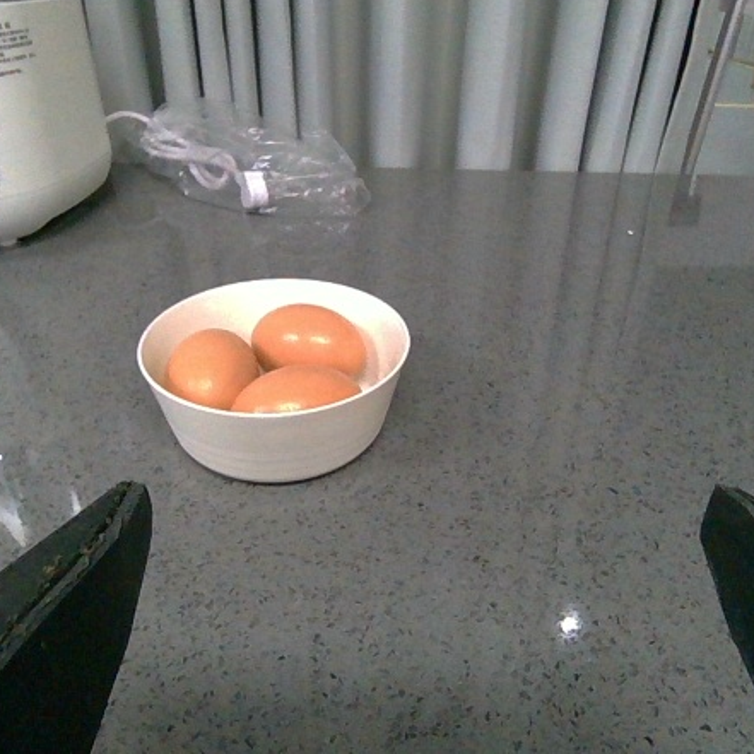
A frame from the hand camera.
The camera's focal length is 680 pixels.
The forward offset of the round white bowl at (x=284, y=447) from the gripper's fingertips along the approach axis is 14cm.
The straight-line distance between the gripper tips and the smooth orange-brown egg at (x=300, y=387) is 18cm.
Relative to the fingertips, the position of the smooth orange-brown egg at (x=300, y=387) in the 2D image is higher.
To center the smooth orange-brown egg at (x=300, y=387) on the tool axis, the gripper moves 3cm to the left and 8cm down.
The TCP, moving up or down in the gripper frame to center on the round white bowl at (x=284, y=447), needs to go 9cm down.
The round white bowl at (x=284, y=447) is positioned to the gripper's left.
